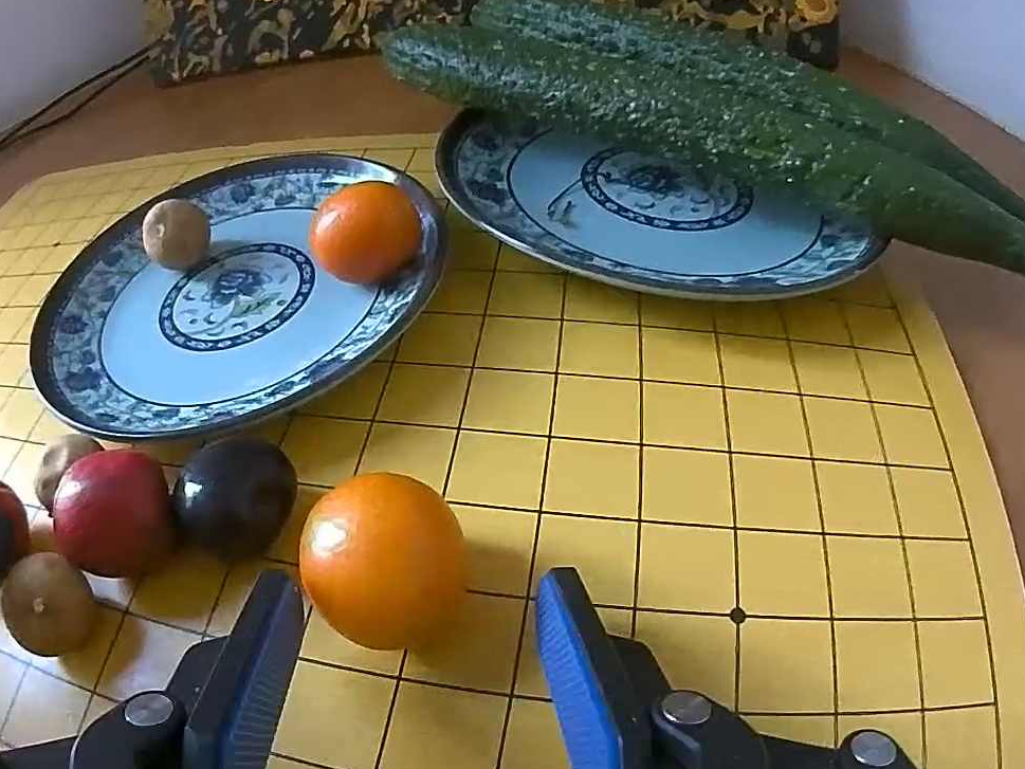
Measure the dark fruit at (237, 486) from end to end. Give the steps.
True span ≈ 2.8 cm
Edges: (208, 551), (259, 439)
Apparent span = √((259 − 208)² + (551 − 439)²) = 123 px
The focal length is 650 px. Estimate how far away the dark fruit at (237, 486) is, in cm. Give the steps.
Distance = focal length × true span / apparent span = 650 × 2.8 / 123 = 14.8 cm
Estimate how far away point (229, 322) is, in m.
0.203
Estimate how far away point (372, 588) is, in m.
0.114
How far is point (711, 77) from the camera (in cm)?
20.5
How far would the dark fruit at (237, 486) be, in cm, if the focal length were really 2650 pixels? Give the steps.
Distance = focal length × true span / apparent span = 2650 × 2.8 / 123 = 60.3 cm
